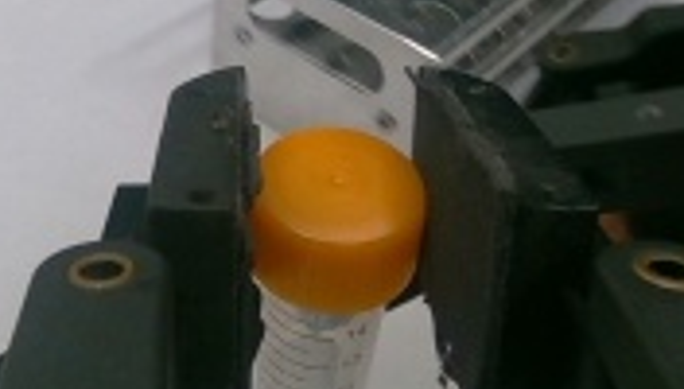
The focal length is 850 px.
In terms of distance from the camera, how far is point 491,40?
1.017 ft

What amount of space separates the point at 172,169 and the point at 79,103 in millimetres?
282

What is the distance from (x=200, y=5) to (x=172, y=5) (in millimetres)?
13

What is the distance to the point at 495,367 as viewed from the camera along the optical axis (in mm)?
85

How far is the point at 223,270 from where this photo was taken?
7.8cm

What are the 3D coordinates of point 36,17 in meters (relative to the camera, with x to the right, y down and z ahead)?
(-0.145, -0.084, 0.382)

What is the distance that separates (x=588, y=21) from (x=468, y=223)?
0.343 meters

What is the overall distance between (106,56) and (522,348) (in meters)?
0.320

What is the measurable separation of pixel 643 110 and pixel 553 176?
8.5 cm

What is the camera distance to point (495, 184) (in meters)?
0.081

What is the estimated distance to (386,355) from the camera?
28.5 cm

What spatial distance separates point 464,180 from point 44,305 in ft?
0.145

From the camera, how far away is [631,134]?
15.4cm

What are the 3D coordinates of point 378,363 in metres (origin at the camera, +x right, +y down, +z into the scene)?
(0.011, 0.054, 0.282)

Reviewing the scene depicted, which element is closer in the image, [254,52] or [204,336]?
[204,336]

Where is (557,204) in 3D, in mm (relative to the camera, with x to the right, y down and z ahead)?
(19, 1, 79)

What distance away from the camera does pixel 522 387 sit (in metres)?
0.087

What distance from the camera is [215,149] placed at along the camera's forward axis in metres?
0.087

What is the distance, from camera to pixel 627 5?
1.457ft
